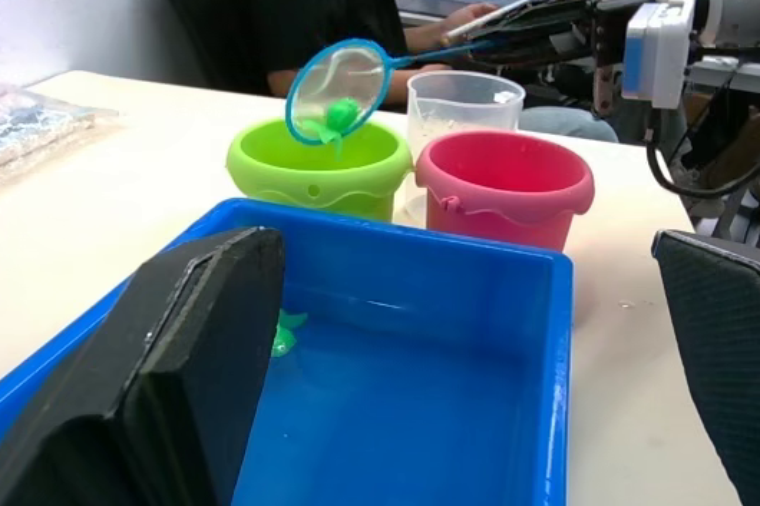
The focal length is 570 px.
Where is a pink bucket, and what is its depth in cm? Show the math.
Location: (508, 208)
Edge pixels: (416, 171), (590, 200)
Size in pixels = √((590 - 416)² + (200 - 171)²) = 176 px
Physical size ≈ 10.8 cm
Distance = focal length · physical size / size in pixels = 570 · 10.8 / 176 = 35.0 cm
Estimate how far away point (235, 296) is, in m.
0.072
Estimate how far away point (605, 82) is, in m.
0.332
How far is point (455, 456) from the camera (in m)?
0.258
